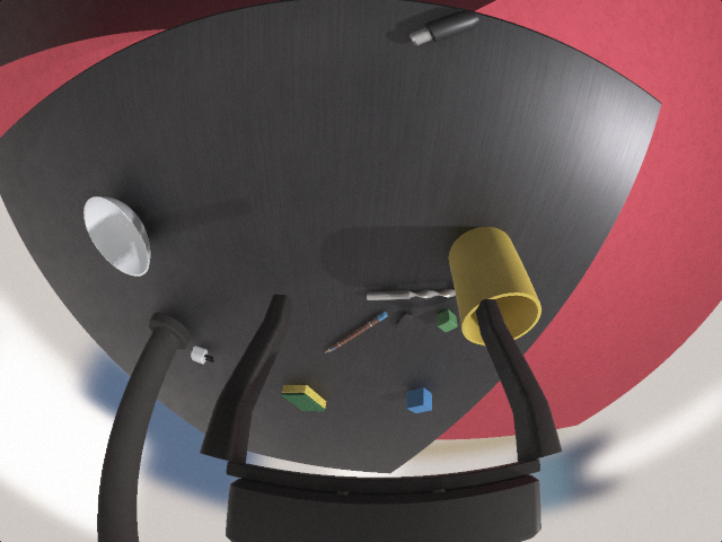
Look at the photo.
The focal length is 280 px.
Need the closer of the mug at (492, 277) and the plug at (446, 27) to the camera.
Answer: The plug is nearer the lens.
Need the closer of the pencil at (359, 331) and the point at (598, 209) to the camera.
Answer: The point at (598, 209) is nearer the lens.
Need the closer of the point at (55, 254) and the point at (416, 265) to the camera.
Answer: The point at (416, 265) is nearer the lens.
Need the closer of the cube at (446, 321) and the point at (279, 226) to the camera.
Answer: The point at (279, 226) is nearer the lens.
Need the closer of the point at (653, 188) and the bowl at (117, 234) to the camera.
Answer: The bowl at (117, 234) is nearer the lens.
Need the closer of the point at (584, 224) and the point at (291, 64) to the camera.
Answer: The point at (291, 64) is nearer the lens.
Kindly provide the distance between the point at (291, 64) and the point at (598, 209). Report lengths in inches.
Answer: Around 12.1 inches.
